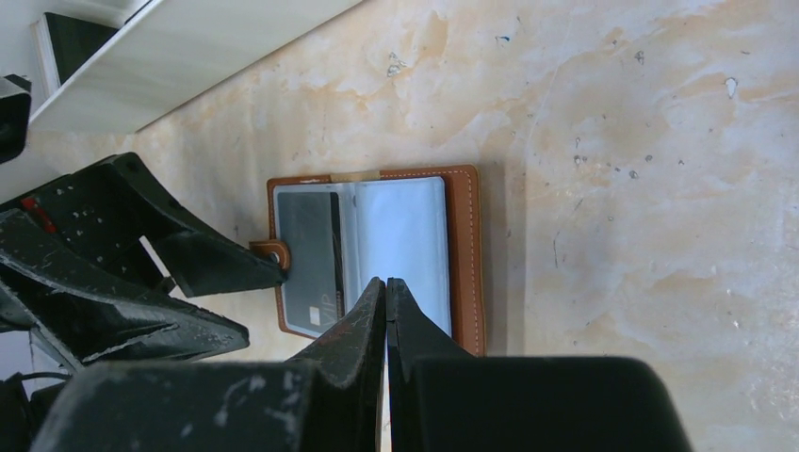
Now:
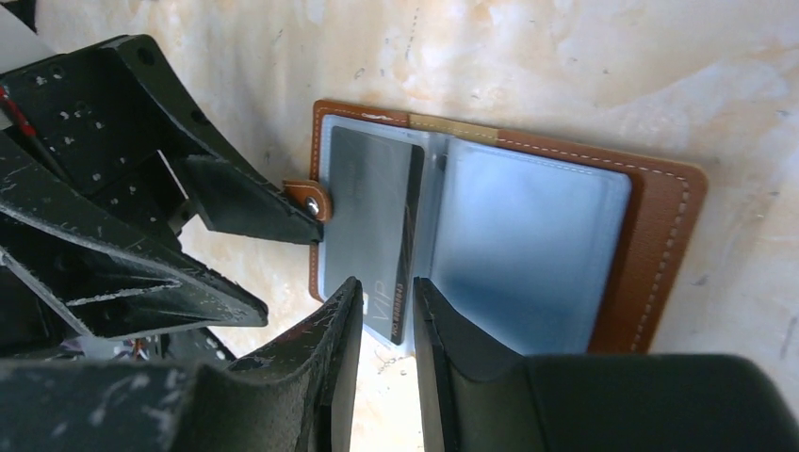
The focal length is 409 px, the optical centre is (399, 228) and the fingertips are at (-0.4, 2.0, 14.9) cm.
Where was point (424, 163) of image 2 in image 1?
[339, 202]
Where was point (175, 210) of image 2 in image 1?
[156, 286]
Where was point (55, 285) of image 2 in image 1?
[73, 345]
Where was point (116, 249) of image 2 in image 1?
[127, 301]
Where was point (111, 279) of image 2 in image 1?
[117, 335]
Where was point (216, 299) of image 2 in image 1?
[207, 330]
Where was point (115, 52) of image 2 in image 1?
[111, 165]
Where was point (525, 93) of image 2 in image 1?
[394, 148]
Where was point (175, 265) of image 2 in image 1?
[174, 307]
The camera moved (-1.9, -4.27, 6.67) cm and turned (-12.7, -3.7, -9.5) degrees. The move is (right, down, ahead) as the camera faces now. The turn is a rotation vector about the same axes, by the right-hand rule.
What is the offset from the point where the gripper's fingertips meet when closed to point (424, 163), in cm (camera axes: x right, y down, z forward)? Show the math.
In image 1: (339, 202)
Lens distortion: small
Corrected for the turn = (339, 202) rotated by (12.7, 3.7, 9.5) degrees = (377, 101)
Shift in y = 101 - 163 = -62 px
Pixels from centre = 101 - 228 = -127 px
Depth = (focal length · move down - pixels from centre · move ahead) / shift = (409 · (-4.27) - (-127) · 6.67) / (-62) = (-1746.43 - (-847.09)) / (-62) = -899.34 / (-62) = 14.5 cm
Right of the camera = (x - centre x) · depth / focal length = (424 - 399) · 14.5 / 409 = 0.9 cm
Down from the camera = (y - centre y) · depth / focal length = (163 - 228) · 14.5 / 409 = -2.3 cm
From the fingertips = (right, down, depth) - fingertips = (0.9, -2.3, 14.5) - (-0.4, 2.0, 14.9) = (1.3, -4.3, -0.4) cm
Is that point where the fingertips would close? no
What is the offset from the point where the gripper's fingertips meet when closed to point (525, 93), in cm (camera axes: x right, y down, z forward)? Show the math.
In image 1: (394, 148)
Lens distortion: small
Corrected for the turn = (394, 148) rotated by (12.7, 3.7, 9.5) degrees = (443, 51)
Shift in x = 443 - 525 = -82 px
Pixels from centre = 443 - 399 = 44 px
Depth = (focal length · move right - pixels from centre · move ahead) / shift = (409 · (-1.9) - 44 · 6.67) / (-82) = (-777.1 - 293.48) / (-82) = -1070.58 / (-82) = 13.1 cm
Right of the camera = (x - centre x) · depth / focal length = (525 - 399) · 13.1 / 409 = 4.0 cm
Down from the camera = (y - centre y) · depth / focal length = (93 - 228) · 13.1 / 409 = -4.3 cm
From the fingertips = (right, down, depth) - fingertips = (4.0, -4.3, 13.1) - (-0.4, 2.0, 14.9) = (4.4, -6.3, -1.8) cm
Is that point where the fingertips would close? no
